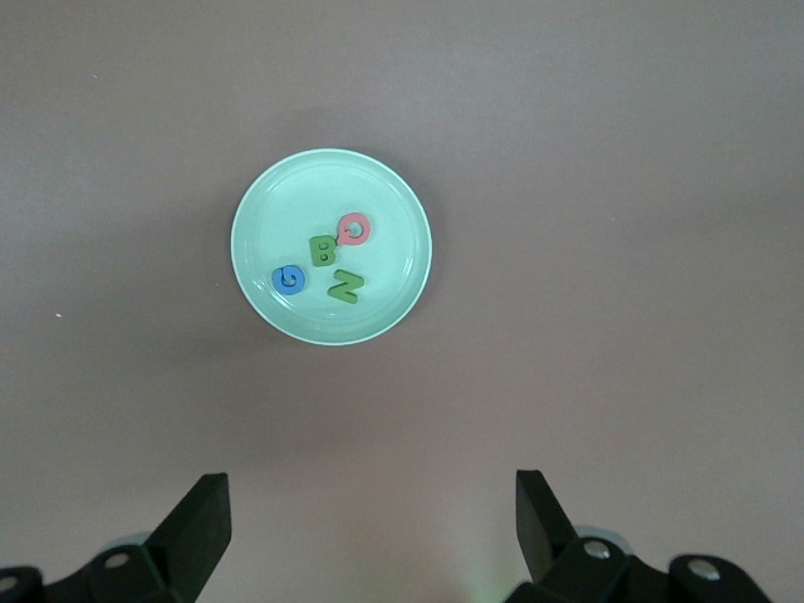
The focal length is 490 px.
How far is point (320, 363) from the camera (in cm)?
53.9
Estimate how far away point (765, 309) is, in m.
0.56
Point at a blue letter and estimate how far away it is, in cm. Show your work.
Pixel: (289, 278)
Edges: (271, 280), (305, 280)
Size in pixels = 305 − 271 = 34 px
Physical size ≈ 3.5 cm
Distance = focal length × physical size / size in pixels = 490 × 3.5 / 34 = 50.4 cm
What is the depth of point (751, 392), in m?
0.59
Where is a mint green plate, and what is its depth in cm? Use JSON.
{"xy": [376, 189], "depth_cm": 48.2}
